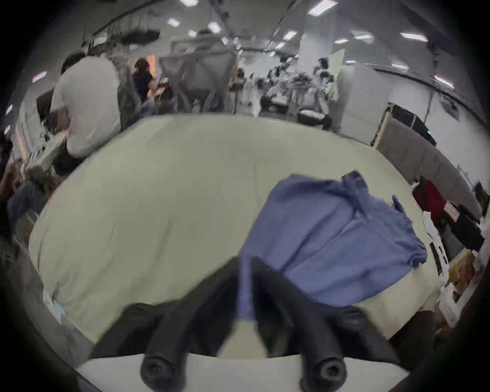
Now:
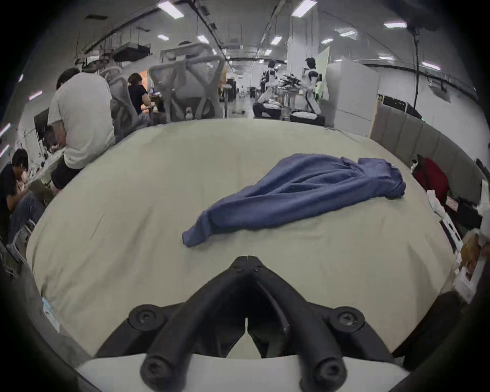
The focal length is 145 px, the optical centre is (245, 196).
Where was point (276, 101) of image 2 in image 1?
[284, 96]
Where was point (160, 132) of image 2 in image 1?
[168, 124]
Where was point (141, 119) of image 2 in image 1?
[145, 106]
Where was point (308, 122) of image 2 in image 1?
[316, 124]
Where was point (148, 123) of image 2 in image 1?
[153, 111]
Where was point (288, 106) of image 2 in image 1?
[295, 102]
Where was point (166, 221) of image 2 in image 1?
[184, 233]
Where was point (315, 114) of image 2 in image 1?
[323, 114]
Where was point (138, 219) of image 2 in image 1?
[155, 228]
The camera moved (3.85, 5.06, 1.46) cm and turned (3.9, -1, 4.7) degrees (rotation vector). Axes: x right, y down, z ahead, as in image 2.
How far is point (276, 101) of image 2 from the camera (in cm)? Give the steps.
In image 1: (284, 96)
Lens distortion: too large to triangulate
Depth by eye ≈ 320.8 cm
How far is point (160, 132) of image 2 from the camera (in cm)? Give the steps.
In image 1: (168, 124)
Lens distortion: too large to triangulate
Depth by eye ≈ 69.8 cm
